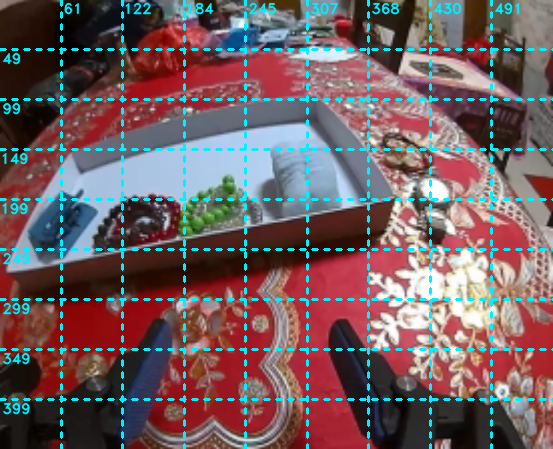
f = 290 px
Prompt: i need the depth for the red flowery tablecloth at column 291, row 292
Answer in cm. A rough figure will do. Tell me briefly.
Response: Roughly 19cm from the viewpoint.

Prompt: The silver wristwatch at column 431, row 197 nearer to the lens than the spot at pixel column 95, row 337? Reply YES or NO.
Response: NO

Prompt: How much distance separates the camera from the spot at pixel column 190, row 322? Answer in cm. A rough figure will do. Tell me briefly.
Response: About 18cm from the camera.

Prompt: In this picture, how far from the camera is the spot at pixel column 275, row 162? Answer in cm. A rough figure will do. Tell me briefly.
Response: Approximately 24cm.

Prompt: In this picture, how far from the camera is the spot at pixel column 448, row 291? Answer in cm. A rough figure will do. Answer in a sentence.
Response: I'd say 18cm.

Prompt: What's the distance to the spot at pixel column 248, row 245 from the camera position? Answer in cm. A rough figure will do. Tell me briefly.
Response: Roughly 21cm.

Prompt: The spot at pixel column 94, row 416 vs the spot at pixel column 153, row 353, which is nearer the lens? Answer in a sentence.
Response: Pretty sure it's the spot at pixel column 94, row 416.

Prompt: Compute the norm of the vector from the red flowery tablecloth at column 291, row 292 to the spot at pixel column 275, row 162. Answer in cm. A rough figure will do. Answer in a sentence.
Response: It's about 11cm.

